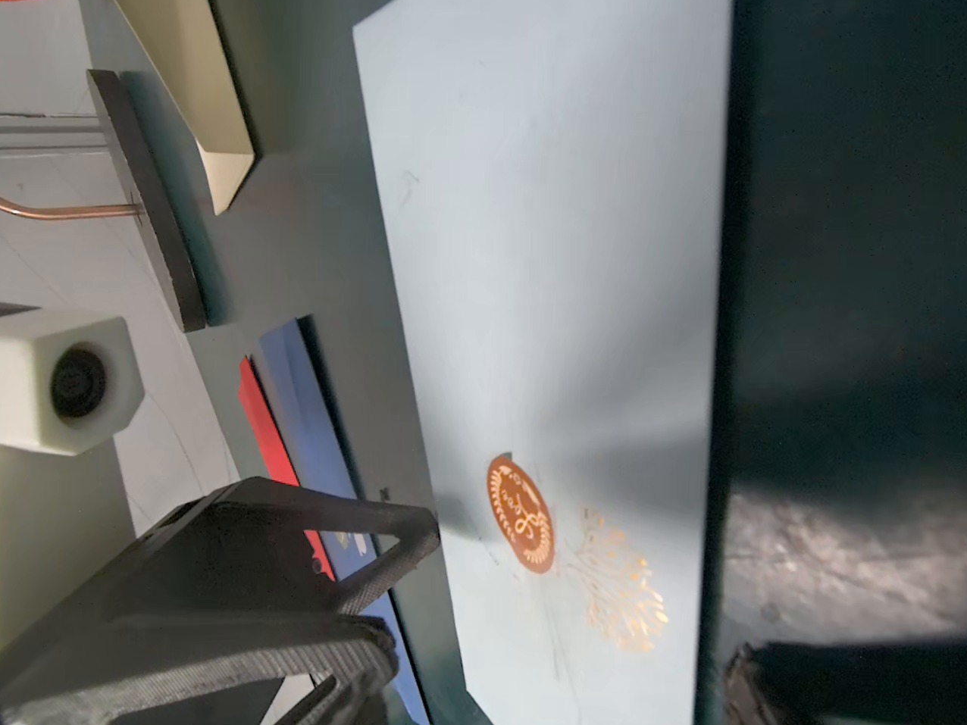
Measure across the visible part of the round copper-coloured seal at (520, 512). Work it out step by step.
True size ≈ 3.1 cm
Edge pixels: (494, 459), (549, 568)
Size in the image = √((549 - 494)² + (568 - 459)²) = 122 px
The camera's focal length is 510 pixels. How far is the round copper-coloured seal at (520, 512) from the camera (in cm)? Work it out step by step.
Distance from the camera = focal length · true size / size in the image = 510 · 3.1 / 122 = 13.0 cm
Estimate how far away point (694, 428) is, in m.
0.09
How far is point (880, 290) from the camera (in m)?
0.06
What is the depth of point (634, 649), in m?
0.12
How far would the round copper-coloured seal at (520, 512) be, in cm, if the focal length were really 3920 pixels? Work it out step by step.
Distance from the camera = focal length · true size / size in the image = 3920 · 3.1 / 122 = 99.6 cm
